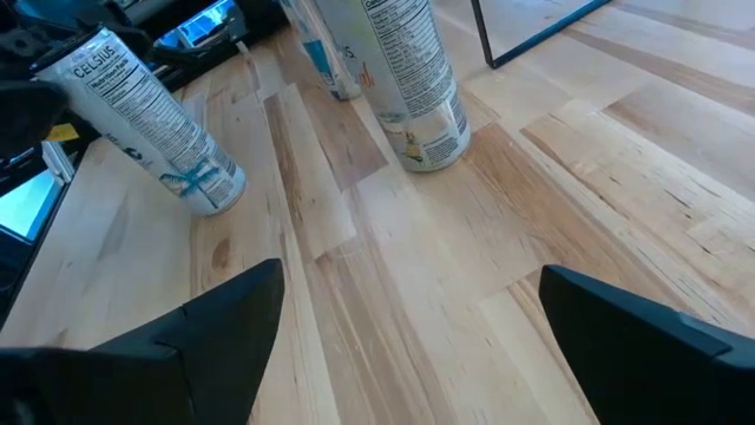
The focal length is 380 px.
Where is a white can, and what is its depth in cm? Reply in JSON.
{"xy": [119, 98], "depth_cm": 26.4}
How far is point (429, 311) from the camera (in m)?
0.207
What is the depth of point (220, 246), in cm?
31.8
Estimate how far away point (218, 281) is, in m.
0.291
